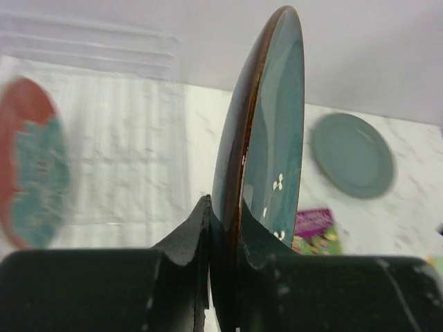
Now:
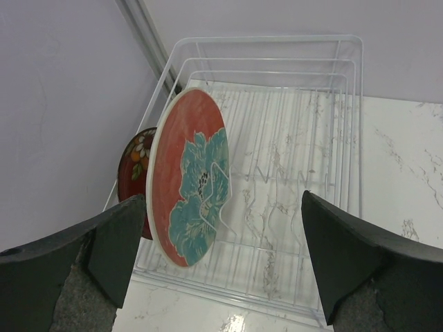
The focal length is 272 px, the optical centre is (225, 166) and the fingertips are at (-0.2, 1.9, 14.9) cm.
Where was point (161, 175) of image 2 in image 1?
out of view
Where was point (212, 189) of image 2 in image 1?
[53, 177]
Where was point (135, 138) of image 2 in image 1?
out of view
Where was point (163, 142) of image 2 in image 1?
out of view
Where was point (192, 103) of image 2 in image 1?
[16, 93]
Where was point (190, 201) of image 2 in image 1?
[30, 193]
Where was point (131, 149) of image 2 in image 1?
out of view
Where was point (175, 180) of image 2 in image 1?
[9, 173]
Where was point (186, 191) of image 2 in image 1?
[23, 182]
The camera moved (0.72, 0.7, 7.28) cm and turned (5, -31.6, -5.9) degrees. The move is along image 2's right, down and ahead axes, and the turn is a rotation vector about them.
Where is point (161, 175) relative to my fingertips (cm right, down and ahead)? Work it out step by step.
Same point in image 1: out of view, so can't triangulate
Depth by eye ≈ 27.7 cm
Right of the camera = (x − centre x) × depth / focal length = (161 − 225) × 27.7 / 272 = -6.5 cm
Down from the camera = (y − centre y) × depth / focal length = (175 − 166) × 27.7 / 272 = 0.9 cm
Offset = (right, down, depth) − fingertips = (-6.5, 0.9, 27.7) − (-0.2, 1.9, 14.9) = (-6.3, -1.0, 12.8) cm
Is that point where the fingertips would close? no
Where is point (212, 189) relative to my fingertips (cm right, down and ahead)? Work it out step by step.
Same point in image 1: (53, 177)
Lens distortion: small
Corrected for the turn = (53, 177) rotated by (-5, 31.6, 5.9) degrees = (220, 190)
Shift in x = 220 − 212 = 8 px, too small to triangulate
Depth by eye ≈ 40.5 cm
Right of the camera = (x − centre x) × depth / focal length = (212 − 225) × 40.5 / 272 = -1.9 cm
Down from the camera = (y − centre y) × depth / focal length = (189 − 166) × 40.5 / 272 = 3.4 cm
Offset = (right, down, depth) − fingertips = (-1.9, 3.4, 40.5) − (-0.2, 1.9, 14.9) = (-1.7, 1.5, 25.6) cm
Is that point where the fingertips would close? no
